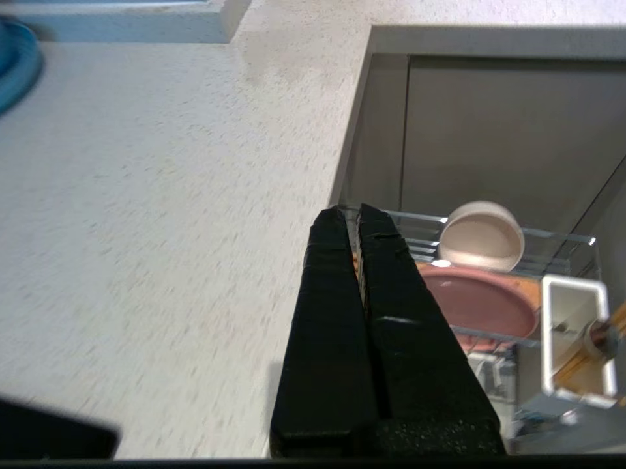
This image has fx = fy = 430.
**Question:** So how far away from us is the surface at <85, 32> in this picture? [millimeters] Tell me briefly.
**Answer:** The camera sees the surface at <85, 32> at a depth of 496 mm.

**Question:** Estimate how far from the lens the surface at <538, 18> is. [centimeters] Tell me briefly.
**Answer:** Seen from the camera, the surface at <538, 18> lies at a depth of 45.3 cm.

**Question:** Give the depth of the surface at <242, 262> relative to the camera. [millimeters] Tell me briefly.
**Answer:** Seen from the camera, the surface at <242, 262> lies at a depth of 314 mm.

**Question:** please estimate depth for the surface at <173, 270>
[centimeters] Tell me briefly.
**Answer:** In camera coordinates, the surface at <173, 270> has a depth of 31.8 cm.

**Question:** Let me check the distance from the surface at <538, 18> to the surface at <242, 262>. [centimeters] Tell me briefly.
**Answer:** Going straight from the surface at <538, 18> to the surface at <242, 262> covers 41.1 cm.

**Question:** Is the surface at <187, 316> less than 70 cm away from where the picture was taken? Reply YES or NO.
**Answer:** YES

